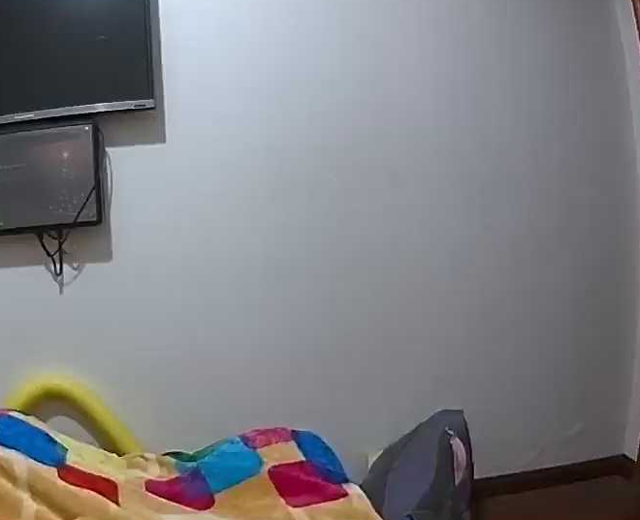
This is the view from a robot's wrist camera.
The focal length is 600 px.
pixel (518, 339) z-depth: 195.7 cm
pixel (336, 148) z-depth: 176.6 cm
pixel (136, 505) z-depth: 83.6 cm
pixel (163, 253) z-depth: 165.6 cm
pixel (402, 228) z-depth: 182.8 cm
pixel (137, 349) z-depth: 164.8 cm
